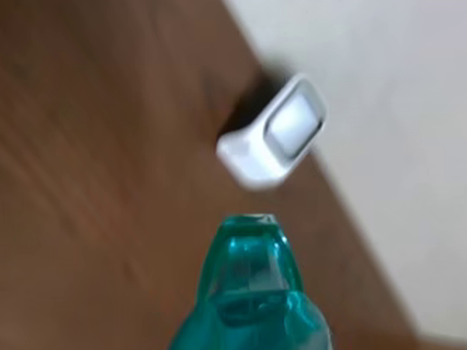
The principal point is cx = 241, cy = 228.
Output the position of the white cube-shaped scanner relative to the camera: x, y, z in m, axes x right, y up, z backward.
0.023, 0.093, -0.543
